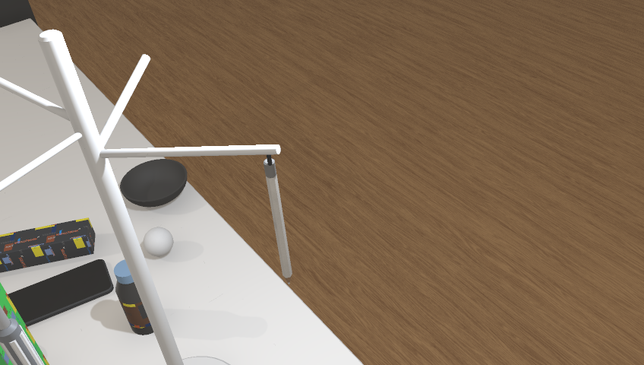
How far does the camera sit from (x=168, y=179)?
3.486 ft

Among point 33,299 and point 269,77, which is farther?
point 269,77

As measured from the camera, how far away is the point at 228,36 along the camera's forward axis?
3035mm

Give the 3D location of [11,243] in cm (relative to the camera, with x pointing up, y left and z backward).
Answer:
(-8.9, 45.4, -92.6)

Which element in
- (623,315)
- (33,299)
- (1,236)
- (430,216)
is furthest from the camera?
(430,216)

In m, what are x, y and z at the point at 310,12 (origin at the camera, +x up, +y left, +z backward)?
(0.847, 0.055, -3.165)

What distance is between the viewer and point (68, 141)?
46.5 centimetres

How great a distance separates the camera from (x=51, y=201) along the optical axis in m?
1.05

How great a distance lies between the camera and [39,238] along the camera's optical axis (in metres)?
0.93

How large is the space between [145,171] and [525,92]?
71.11 inches

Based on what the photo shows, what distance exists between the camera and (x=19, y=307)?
2.844 feet

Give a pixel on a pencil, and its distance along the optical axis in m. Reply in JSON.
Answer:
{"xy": [278, 219], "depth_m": 0.476}

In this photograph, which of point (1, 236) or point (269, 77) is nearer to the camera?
point (1, 236)

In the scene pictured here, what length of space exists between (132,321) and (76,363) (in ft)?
0.28

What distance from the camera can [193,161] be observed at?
2.29 meters

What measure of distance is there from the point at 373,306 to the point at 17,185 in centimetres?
97.3

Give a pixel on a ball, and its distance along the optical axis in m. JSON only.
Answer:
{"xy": [158, 241], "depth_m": 0.906}

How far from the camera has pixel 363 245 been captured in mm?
1900

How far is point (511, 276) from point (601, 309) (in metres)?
0.24
